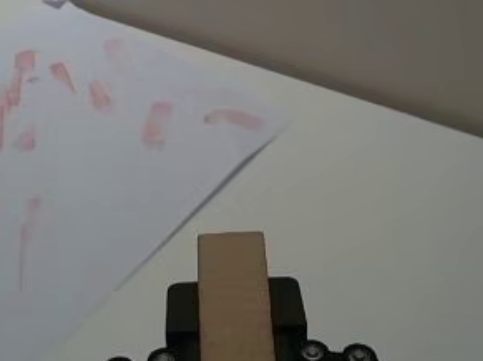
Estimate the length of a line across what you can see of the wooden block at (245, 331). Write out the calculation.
Physical size ≈ 1.6 cm
Endpoints: (200, 335), (271, 330)
Size in the image = √((271 - 200)² + (335 - 330)²) = 71 px
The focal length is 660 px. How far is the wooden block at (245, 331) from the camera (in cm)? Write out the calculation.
Distance from the camera = focal length × physical size / size in the image = 660 × 1.6 / 71 = 14.9 cm
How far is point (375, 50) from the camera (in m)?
0.396
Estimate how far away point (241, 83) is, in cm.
42.1
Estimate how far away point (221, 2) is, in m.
0.421
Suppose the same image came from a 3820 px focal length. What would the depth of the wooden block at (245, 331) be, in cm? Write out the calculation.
Distance from the camera = focal length × physical size / size in the image = 3820 × 1.6 / 71 = 86.1 cm
